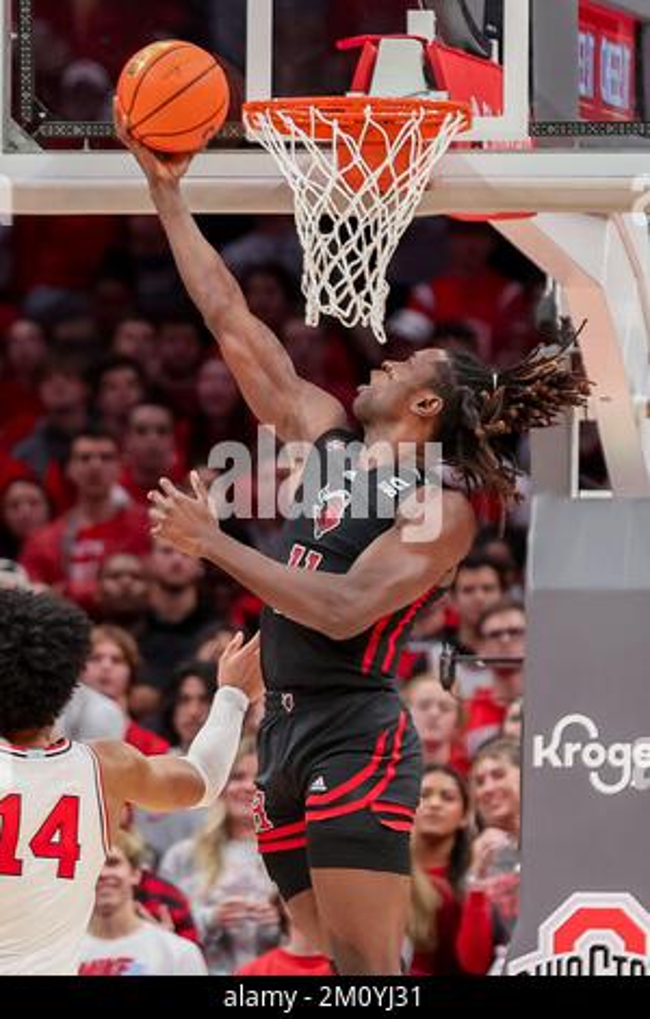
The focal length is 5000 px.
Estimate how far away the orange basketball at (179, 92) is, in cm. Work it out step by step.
Edges: (172, 40), (172, 157)
True size ≈ 26.2 cm
Apparent size = 157 - 40 = 117 px
Distance = focal length · true size / apparent size = 5000 · 26.2 / 117 = 1119.7 cm
